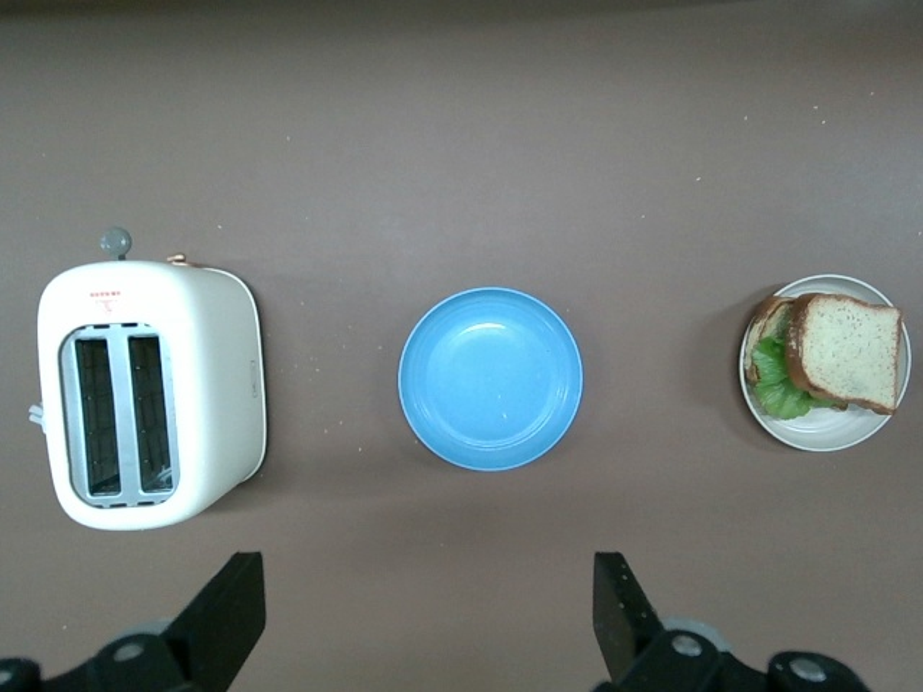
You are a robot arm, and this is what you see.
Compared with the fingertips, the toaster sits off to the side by 10.2 inches to the left.
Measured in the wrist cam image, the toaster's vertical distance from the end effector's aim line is 1.4 inches up.
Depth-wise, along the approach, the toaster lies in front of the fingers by 12.3 inches.
